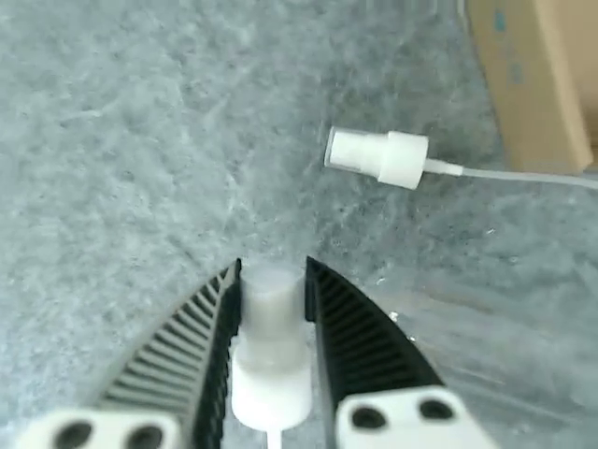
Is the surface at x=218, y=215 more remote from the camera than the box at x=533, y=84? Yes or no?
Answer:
Yes
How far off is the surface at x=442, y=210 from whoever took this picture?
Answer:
About 18.5 cm.
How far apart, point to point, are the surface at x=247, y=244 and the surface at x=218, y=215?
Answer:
approx 1.8 cm
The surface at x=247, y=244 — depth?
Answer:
Its depth is about 19.1 cm.
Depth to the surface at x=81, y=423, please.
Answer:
I'd estimate 7.3 cm.
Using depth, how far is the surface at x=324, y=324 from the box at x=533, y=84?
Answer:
roughly 11.5 cm
